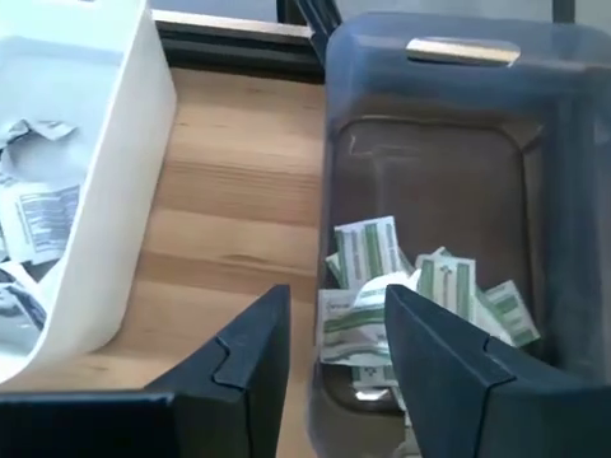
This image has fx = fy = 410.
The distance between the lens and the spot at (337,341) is 212mm.
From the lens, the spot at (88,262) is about 179mm away.
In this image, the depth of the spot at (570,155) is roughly 236mm.
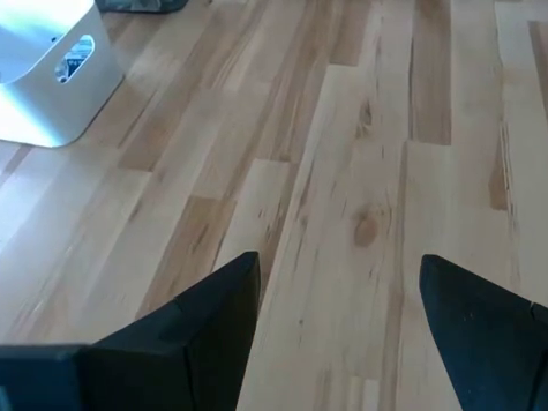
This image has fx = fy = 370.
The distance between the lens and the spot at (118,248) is 311mm.
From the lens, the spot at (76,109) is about 377mm away.
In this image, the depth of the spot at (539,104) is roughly 338mm.
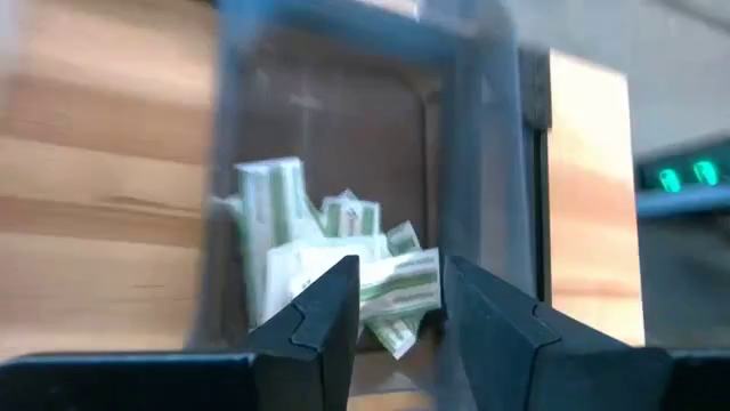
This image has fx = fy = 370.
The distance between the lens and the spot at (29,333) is 162mm.
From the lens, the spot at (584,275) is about 275mm away.
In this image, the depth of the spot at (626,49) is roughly 1654mm.
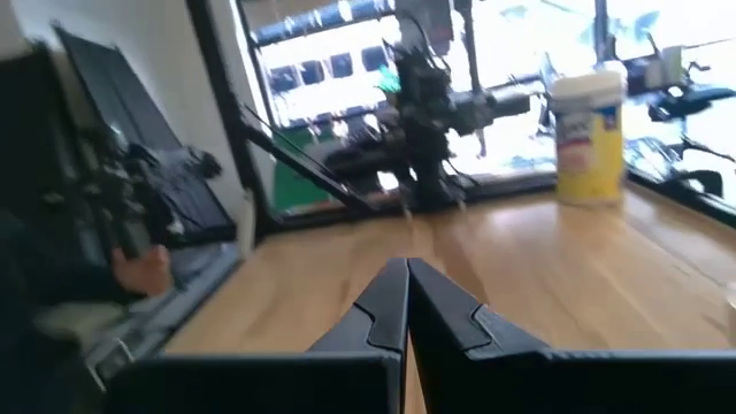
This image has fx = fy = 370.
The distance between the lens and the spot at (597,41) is 3196mm.
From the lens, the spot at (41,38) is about 2143mm away.
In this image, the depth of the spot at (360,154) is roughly 1069mm.
